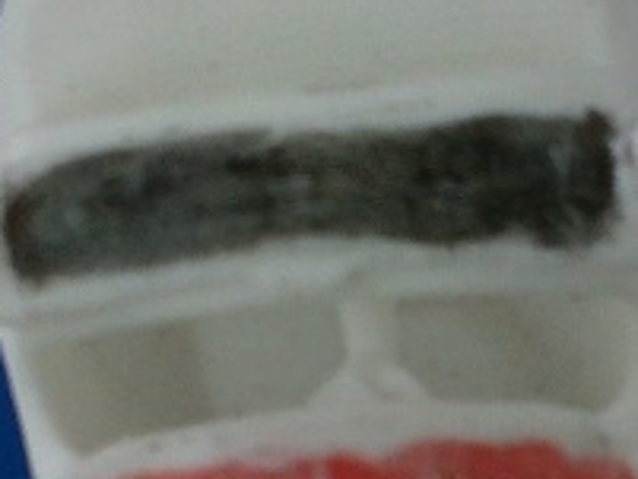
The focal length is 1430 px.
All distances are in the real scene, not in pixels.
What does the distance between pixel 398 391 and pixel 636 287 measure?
1.7cm

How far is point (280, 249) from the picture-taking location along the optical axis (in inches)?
3.55

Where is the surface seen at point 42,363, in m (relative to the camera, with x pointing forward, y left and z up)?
(0.097, 0.019, -0.008)

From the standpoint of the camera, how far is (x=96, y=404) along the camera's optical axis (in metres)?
0.097

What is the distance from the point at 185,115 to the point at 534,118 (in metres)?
0.022

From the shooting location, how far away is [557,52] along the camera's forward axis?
9.5 cm

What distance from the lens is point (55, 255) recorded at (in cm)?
9.4

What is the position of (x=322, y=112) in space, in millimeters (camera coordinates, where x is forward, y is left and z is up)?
(91, 0, 8)

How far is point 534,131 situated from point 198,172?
0.021 m

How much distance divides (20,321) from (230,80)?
21 mm

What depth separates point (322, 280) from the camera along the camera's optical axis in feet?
0.295

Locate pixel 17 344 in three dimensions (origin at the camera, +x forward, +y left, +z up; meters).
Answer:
(0.097, 0.020, -0.007)

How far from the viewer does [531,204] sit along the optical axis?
9.0cm

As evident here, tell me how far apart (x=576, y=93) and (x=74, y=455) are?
0.135 feet

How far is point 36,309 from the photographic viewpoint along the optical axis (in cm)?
9.5

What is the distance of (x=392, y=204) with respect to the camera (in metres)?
0.090

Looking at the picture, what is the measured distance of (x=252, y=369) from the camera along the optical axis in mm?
93
